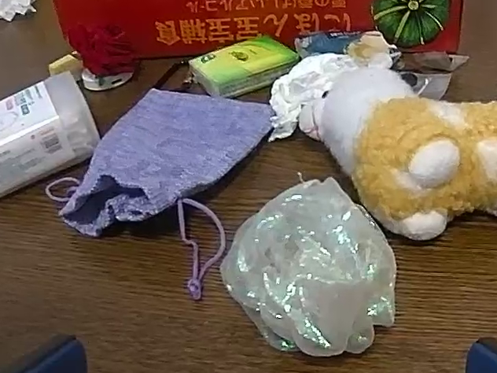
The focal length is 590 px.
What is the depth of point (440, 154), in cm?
24.4
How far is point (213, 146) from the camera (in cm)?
33.8
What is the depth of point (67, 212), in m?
0.297
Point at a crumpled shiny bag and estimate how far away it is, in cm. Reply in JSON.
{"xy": [313, 269], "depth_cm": 20.2}
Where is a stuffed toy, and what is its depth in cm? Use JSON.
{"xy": [434, 154], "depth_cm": 24.5}
